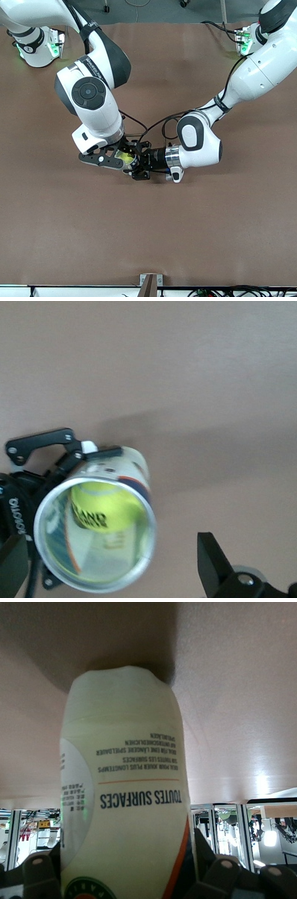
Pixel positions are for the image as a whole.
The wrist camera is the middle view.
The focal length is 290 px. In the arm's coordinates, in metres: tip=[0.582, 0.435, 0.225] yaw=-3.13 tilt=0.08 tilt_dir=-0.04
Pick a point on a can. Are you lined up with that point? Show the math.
Can: at (95, 526)
Spot straight below the gripper: (123, 501)
Offset right in the picture ~ -0.023 m
Offset up in the picture ~ -0.023 m
Picture right, in the arm's axes = (cos(yaw), sin(yaw)) = (cos(-3.13), sin(-3.13)) = (-1.000, -0.012)
Picture up, in the arm's axes = (-sin(yaw), cos(yaw)) = (0.012, -1.000)
Move = offset right * picture right + offset up * picture up = -0.023 * (-1.000, -0.012) + (-0.023) * (0.012, -1.000) = (0.023, 0.023) m
Goal = tip + move = (0.582, 0.435) + (0.023, 0.023) = (0.605, 0.458) m
Distance to move = sqrt(0.023**2 + 0.023**2) = 0.033 m
Lined up (within 0.02 m)? 0.033 >= 0.02, so no
